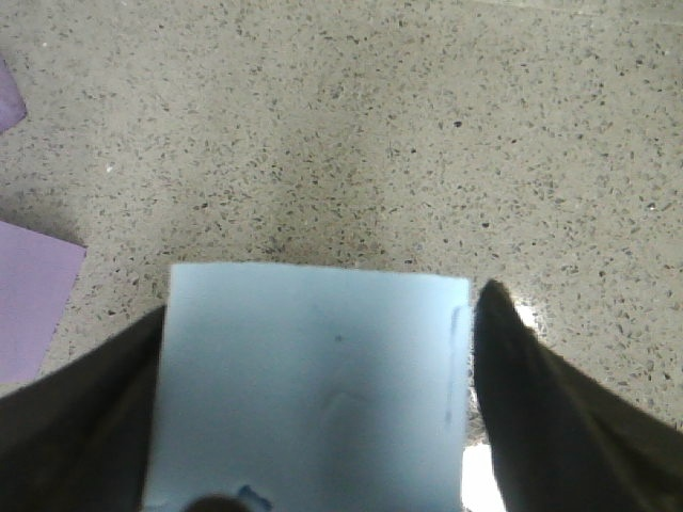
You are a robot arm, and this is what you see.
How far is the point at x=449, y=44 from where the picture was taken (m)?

0.243 m.

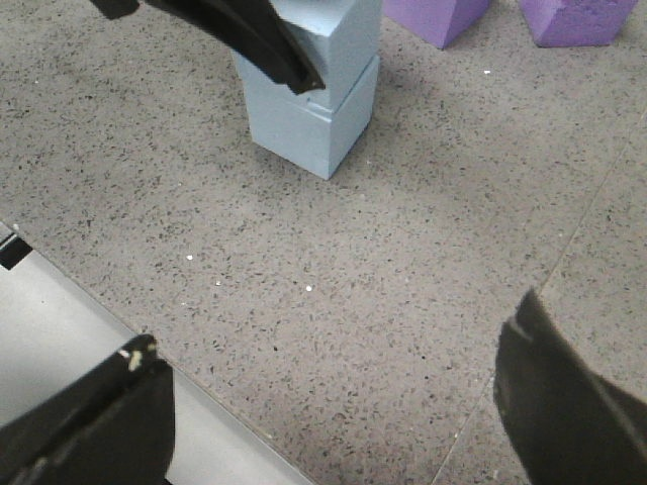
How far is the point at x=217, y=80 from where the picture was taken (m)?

0.362 m.

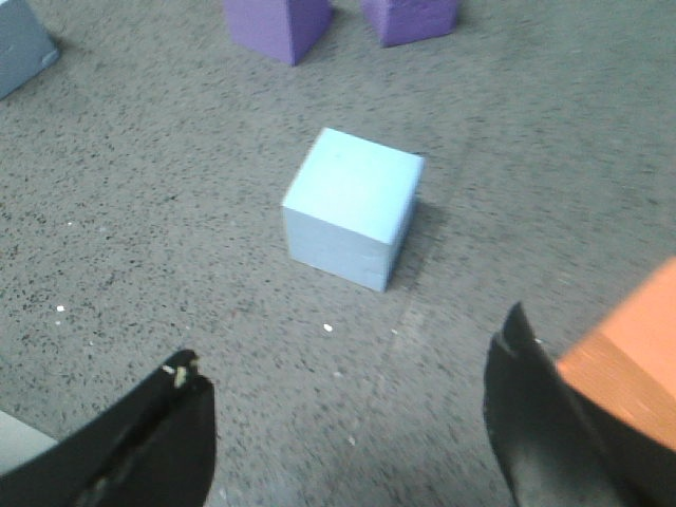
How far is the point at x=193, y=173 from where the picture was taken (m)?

0.351 m.

